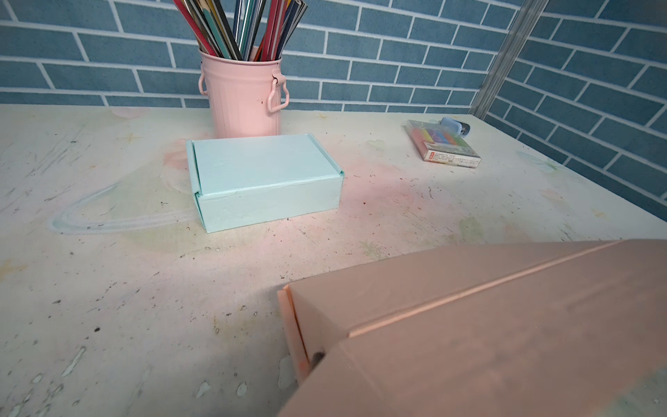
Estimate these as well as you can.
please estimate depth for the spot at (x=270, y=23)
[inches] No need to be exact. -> 9 in
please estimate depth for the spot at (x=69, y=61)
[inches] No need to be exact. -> 15 in
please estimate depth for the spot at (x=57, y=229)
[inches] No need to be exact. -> 9 in
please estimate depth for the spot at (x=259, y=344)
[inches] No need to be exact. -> 7 in
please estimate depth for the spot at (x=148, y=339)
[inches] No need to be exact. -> 6 in
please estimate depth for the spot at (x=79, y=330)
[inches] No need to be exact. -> 6 in
